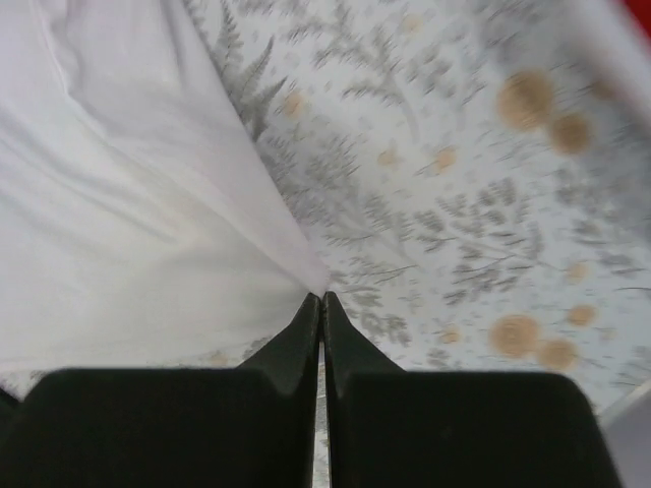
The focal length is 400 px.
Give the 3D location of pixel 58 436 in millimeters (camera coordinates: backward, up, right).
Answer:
(-30, -15, -21)

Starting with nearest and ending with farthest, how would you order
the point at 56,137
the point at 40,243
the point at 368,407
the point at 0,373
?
the point at 368,407 → the point at 56,137 → the point at 40,243 → the point at 0,373

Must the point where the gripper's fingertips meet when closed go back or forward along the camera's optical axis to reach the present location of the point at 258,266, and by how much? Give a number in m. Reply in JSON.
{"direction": "forward", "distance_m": 0.166}

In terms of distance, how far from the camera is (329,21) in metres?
0.269

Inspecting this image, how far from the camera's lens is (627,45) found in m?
0.175

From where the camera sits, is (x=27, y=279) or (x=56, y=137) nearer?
(x=56, y=137)

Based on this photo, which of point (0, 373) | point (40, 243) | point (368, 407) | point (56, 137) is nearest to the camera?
point (368, 407)

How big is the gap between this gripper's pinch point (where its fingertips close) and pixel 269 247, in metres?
0.167

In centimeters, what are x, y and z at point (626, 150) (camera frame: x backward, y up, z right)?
(-28.4, 7.0, 21.6)

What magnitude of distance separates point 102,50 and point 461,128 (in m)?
0.261

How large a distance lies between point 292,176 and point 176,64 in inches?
4.40

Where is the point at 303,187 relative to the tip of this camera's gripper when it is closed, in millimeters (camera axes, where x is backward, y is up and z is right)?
(-151, 65, -15)

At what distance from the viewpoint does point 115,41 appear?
27.7cm

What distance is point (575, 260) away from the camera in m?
0.307

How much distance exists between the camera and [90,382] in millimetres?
33

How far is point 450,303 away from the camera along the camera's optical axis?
32.0 centimetres

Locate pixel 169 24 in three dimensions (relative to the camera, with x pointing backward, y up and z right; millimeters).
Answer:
(-273, 154, -108)

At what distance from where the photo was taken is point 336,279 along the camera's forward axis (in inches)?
12.53

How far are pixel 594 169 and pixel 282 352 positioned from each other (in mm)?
298

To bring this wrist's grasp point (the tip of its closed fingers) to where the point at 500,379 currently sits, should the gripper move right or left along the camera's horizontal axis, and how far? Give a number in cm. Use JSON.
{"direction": "right", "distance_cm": 1.6}

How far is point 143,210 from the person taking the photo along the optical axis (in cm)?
30.9

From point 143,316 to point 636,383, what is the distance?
41.8 cm

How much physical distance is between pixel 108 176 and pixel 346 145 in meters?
0.183

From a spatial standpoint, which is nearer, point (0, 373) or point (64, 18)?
point (64, 18)

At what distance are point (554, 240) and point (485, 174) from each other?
0.250 feet

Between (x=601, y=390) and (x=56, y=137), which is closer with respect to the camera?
(x=56, y=137)

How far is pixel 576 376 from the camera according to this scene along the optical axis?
334 millimetres
